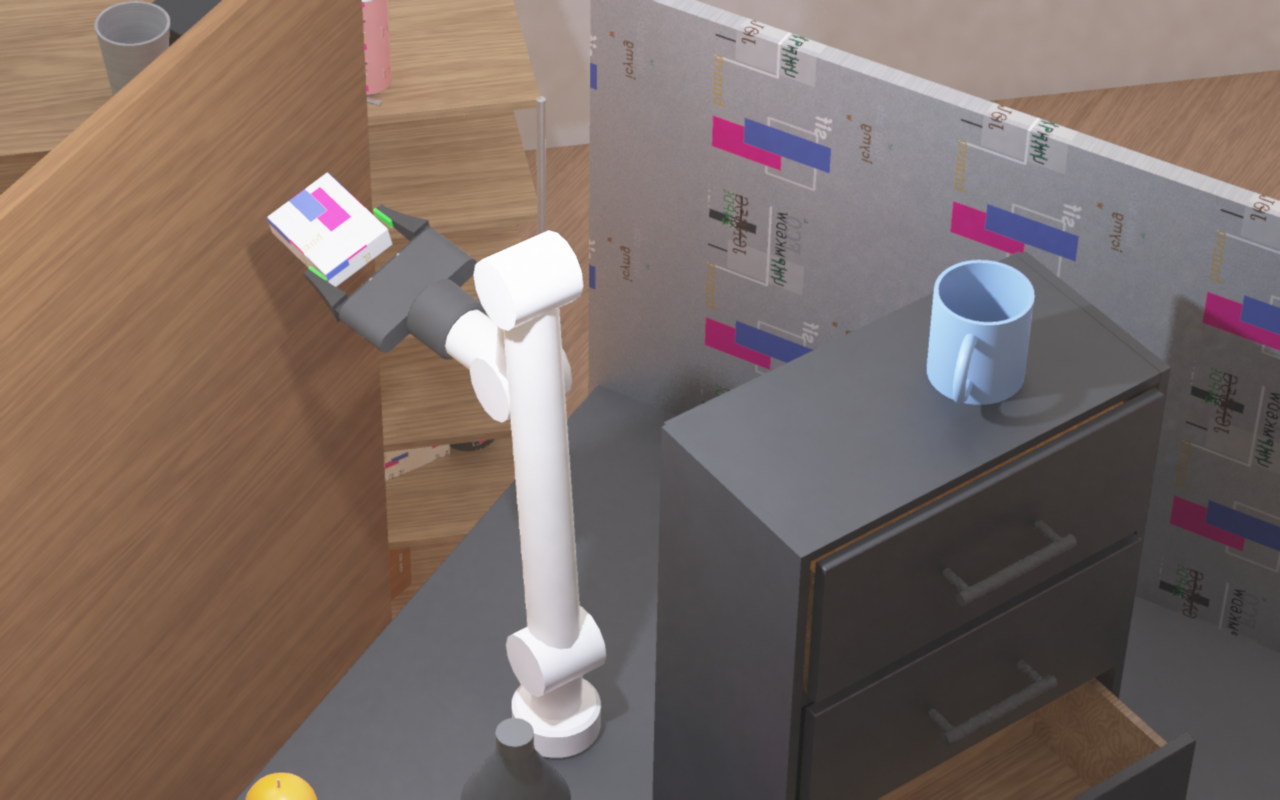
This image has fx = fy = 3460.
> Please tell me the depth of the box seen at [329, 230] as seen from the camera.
3.1 meters
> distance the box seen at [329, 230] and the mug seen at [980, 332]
0.7 meters
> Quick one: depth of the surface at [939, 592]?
2.7 meters
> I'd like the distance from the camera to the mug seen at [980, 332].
2.7 meters
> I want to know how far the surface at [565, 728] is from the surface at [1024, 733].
0.4 meters
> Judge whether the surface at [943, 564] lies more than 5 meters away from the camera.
nope
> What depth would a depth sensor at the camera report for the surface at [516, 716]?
3.1 meters
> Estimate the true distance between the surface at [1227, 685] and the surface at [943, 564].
0.6 meters
